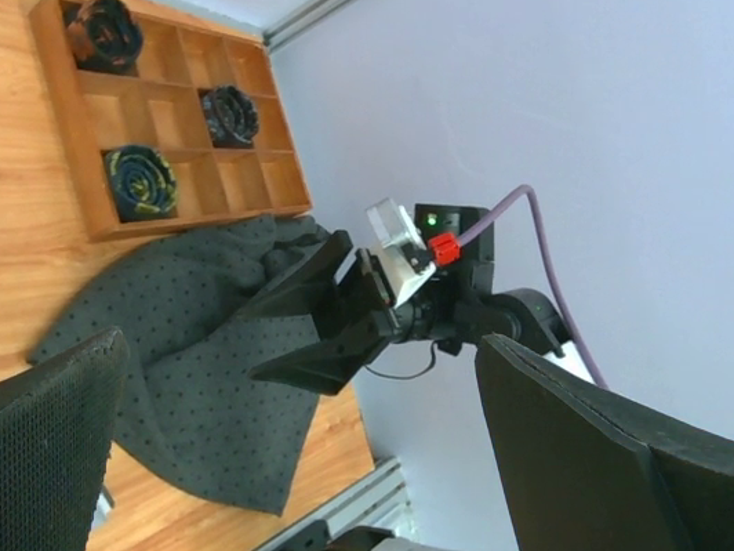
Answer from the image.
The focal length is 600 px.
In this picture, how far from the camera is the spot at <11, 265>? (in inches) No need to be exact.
21
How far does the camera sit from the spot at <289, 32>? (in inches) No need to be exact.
39
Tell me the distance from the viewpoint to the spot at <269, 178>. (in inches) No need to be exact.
33
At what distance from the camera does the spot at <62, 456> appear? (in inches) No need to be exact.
4
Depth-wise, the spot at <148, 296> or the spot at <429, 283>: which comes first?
spot at <429, 283>
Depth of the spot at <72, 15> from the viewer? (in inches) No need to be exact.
23
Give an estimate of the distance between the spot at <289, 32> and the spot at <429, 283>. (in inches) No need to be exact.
25
